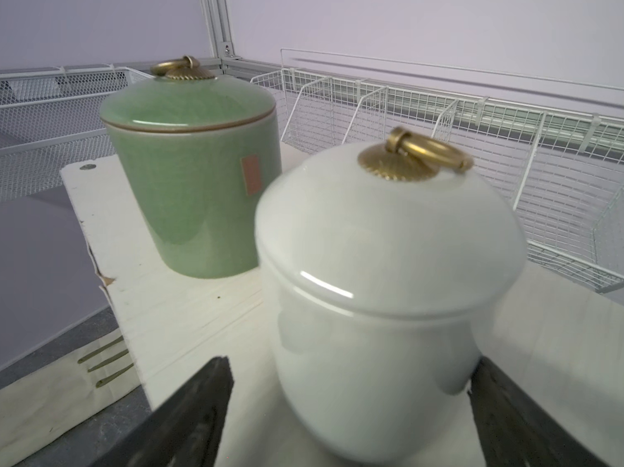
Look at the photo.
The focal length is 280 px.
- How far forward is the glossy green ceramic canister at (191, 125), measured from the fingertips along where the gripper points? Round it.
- 2 in
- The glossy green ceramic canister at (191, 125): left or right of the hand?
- Left
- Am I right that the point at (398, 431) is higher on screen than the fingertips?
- No
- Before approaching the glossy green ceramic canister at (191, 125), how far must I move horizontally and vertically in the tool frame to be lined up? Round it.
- 3 in to the left and 3 in up
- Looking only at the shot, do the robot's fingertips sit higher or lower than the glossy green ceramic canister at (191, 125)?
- Lower
